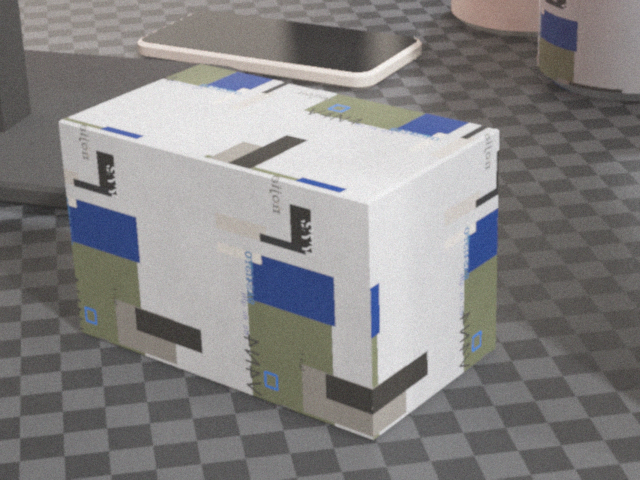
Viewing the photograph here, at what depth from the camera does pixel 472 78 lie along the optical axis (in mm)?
782

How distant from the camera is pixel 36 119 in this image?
718 mm

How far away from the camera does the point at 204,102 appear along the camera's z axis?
0.52m

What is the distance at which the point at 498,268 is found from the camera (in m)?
0.58

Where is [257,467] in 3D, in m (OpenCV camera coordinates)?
(-0.019, 0.068, 0.463)

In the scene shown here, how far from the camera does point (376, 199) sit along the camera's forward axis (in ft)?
1.46

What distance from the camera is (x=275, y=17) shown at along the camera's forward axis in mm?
892

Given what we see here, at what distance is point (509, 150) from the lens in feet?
2.27

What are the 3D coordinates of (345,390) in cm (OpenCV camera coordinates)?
(0.8, 4.6, 47.3)

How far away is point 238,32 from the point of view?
83.9 centimetres

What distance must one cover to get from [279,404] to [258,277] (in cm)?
4.4

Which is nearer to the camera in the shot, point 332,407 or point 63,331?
point 332,407

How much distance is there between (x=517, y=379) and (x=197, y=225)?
4.54 inches

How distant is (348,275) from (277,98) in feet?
0.30

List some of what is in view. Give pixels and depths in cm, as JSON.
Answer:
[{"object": "box", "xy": [286, 240], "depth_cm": 46.6}]

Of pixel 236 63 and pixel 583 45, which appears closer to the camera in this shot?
pixel 583 45

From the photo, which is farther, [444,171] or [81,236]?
[81,236]

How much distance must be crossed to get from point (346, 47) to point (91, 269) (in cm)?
31.4
